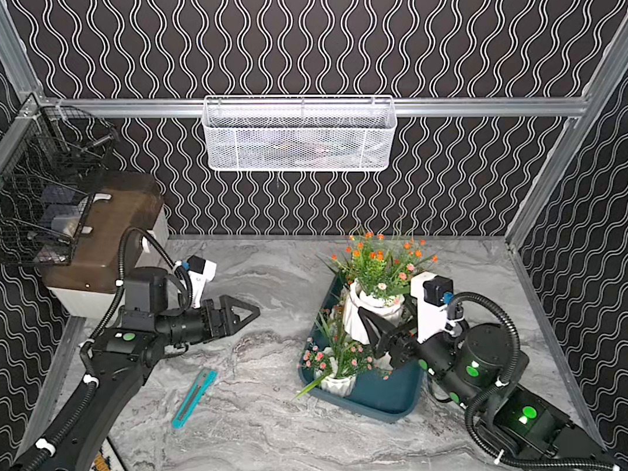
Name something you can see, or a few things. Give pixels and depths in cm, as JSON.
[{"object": "brown storage box lid", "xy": [104, 255], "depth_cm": 92.6}]
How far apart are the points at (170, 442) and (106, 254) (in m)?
0.412
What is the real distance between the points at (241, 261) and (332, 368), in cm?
42.5
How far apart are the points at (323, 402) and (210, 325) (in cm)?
35.3
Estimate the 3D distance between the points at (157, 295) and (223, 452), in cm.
38.8
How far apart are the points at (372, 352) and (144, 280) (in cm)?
34.7
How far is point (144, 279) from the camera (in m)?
0.623
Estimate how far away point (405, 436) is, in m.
0.878
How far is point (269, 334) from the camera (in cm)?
103.0
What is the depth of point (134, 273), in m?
0.644
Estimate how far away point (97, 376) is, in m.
0.533
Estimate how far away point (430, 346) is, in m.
0.599
